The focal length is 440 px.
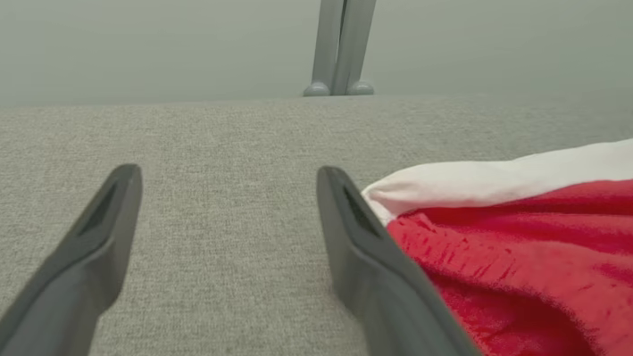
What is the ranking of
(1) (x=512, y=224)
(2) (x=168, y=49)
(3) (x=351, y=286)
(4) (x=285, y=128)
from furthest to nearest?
(2) (x=168, y=49) → (4) (x=285, y=128) → (1) (x=512, y=224) → (3) (x=351, y=286)

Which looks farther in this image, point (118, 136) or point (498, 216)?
point (118, 136)

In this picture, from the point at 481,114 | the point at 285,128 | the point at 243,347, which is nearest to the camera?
the point at 243,347

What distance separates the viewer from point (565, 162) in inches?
9.33

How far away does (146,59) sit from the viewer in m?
0.572

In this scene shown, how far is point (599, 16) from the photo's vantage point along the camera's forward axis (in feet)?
2.291

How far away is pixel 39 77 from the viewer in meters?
0.547

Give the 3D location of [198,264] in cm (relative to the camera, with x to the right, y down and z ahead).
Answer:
(-5.3, 4.0, 19.3)

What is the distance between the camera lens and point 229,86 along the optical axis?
2.060 feet

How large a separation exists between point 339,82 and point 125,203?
611 millimetres

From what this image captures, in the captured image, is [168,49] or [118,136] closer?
[118,136]

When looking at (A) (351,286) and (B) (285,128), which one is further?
(B) (285,128)

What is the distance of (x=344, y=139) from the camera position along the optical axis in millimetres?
298

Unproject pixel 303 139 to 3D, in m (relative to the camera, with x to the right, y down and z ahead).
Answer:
(-0.009, -0.026, 0.292)

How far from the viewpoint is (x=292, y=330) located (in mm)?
176

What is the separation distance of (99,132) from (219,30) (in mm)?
345

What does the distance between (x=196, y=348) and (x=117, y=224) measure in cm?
10.2

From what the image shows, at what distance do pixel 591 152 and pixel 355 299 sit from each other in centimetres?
21.3

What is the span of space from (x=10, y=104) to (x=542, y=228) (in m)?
0.654

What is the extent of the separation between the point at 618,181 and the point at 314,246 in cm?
14.2

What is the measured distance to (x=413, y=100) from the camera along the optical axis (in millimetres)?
365

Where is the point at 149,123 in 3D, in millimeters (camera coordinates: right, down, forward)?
(-118, -39, 295)

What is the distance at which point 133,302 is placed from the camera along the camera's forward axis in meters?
0.173
